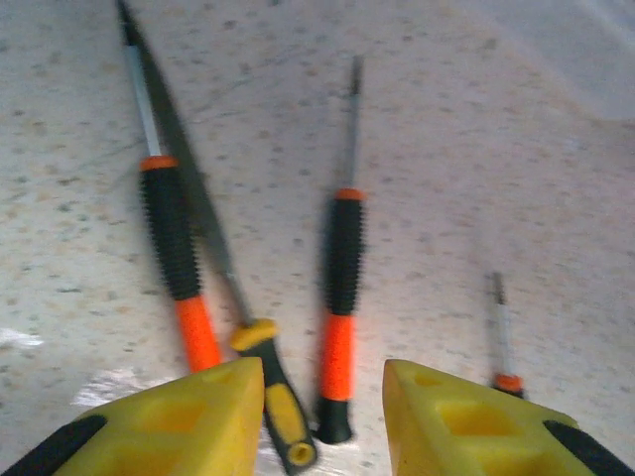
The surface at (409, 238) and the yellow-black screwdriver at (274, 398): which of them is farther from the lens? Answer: The surface at (409, 238) is farther.
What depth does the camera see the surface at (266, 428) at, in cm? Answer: Maybe 13.8 cm.
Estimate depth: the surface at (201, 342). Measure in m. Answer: About 0.128 m from the camera.
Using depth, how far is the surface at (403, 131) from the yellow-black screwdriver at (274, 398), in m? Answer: Just about 0.113 m.
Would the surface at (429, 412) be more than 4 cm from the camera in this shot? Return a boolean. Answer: true
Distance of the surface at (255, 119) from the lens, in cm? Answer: Approximately 13.8 cm.
